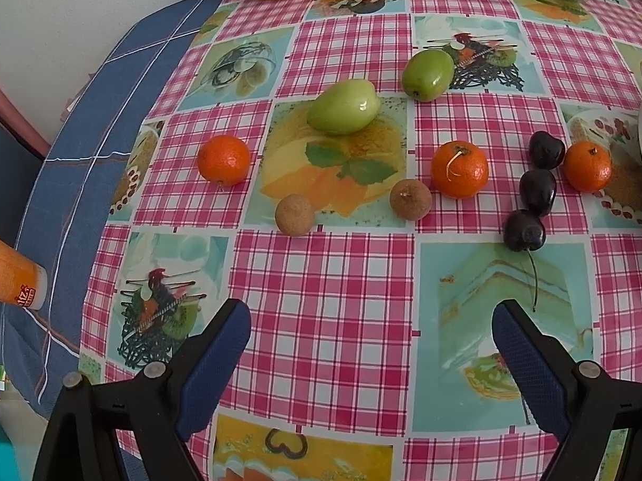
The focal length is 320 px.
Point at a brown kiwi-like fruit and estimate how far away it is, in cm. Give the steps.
Location: (410, 198)
Opposite edges: (389, 200), (431, 200)
Apparent span = 431 - 389 = 42 px
Physical span ~ 2.5 cm
Distance = focal length * physical span / apparent span = 320 * 2.5 / 42 = 19.0 cm
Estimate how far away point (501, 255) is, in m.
0.188
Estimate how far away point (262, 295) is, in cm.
19.6
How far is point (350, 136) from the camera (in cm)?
24.1
